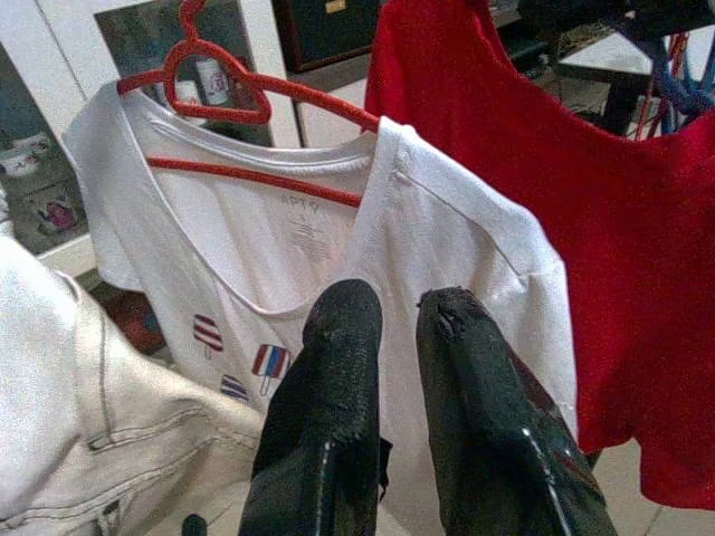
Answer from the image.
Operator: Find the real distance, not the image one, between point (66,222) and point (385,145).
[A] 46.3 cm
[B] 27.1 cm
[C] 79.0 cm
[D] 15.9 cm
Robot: C
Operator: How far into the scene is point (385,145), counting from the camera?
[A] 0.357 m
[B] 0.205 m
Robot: B
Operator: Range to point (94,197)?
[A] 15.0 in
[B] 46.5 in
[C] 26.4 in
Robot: A
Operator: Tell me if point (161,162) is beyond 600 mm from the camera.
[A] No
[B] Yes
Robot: A
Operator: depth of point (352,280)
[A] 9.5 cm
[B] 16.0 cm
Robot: A
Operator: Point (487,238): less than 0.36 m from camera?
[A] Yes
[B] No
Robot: A
